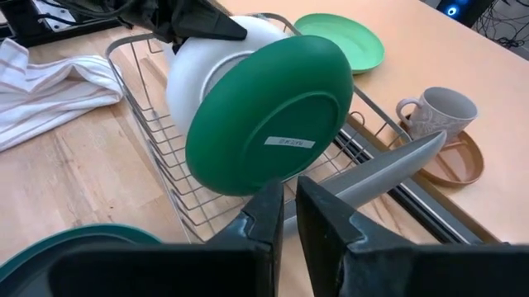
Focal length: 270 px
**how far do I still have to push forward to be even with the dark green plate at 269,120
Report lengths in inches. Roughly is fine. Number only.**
7

